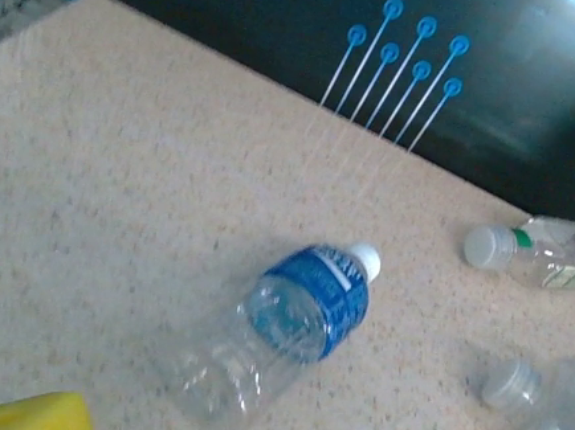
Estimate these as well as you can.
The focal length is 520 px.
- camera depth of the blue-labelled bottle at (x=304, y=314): 27.9 cm
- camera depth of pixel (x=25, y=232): 32.4 cm
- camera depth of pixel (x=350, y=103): 55.2 cm
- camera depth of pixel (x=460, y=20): 47.6 cm
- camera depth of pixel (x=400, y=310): 39.6 cm
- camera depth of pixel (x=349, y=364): 34.4 cm
